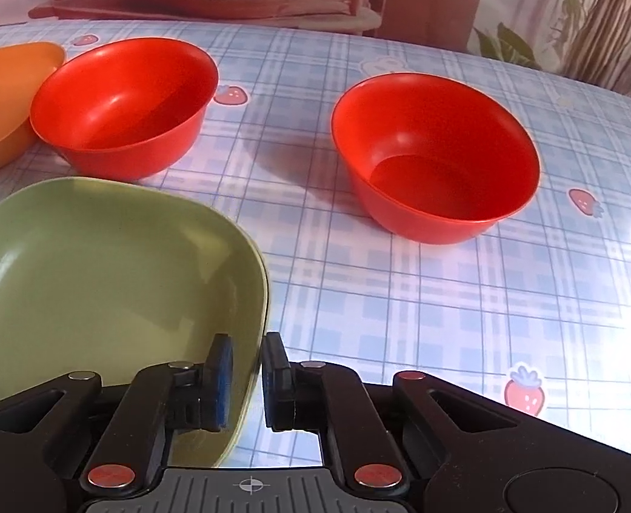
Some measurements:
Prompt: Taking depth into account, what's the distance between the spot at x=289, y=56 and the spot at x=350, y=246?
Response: 19.5 cm.

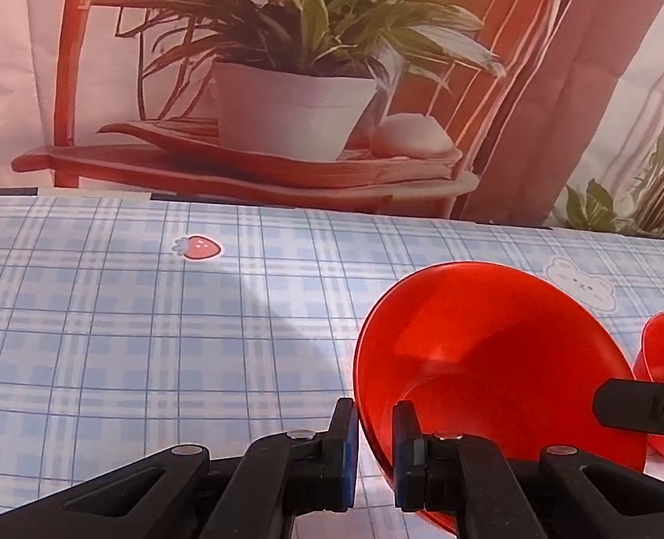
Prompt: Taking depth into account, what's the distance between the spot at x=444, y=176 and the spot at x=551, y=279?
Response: 18.8 cm.

